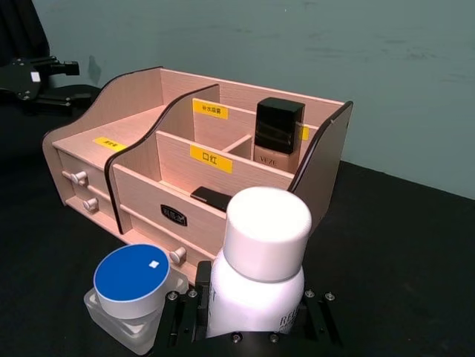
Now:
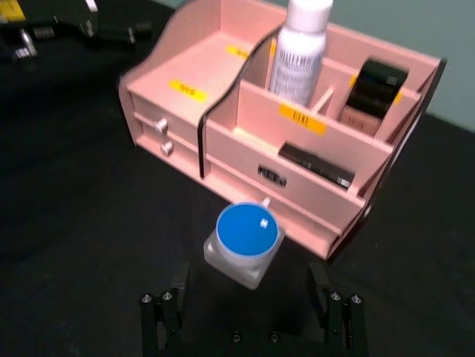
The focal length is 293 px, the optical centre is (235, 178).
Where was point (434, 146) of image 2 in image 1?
[383, 199]
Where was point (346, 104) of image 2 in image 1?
[255, 143]
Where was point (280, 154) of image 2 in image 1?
[190, 196]
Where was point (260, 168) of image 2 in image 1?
[162, 209]
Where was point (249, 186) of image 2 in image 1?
[162, 235]
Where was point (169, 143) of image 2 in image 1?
[93, 199]
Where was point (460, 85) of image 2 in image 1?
[399, 141]
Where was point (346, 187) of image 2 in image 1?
hidden
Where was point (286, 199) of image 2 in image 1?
[194, 244]
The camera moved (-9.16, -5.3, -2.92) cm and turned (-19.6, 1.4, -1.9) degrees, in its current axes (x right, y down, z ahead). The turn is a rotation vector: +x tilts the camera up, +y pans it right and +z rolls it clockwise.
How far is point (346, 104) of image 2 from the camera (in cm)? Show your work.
Same point in image 1: (255, 143)
Lens distortion: small
Without the rotation = (255, 143) rotated by (19.6, -1.4, 1.9) degrees = (253, 33)
Shift in x = 253 − 346 = -93 px
Pixels from centre = 253 − 235 = 18 px
Depth = (focal length × move right − pixels from centre × move ahead) ÷ shift = (293 × (-9.16) − 18 × (-2.92)) ÷ (-93) = (-2683.88 − (-52.56)) ÷ (-93) = -2631.32 ÷ (-93) = 28.3 cm
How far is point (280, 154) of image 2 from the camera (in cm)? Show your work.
Same point in image 1: (190, 196)
Lens distortion: small
Without the rotation = (190, 196) rotated by (19.6, -1.4, 1.9) degrees = (182, 92)
Shift in x = 182 − 280 = -98 px
Pixels from centre = 182 − 235 = -53 px
Depth = (focal length × move right − pixels from centre × move ahead) ÷ shift = (293 × (-9.16) − (-53) × (-2.92)) ÷ (-98) = (-2683.88 − 154.76) ÷ (-98) = -2838.64 ÷ (-98) = 29.0 cm
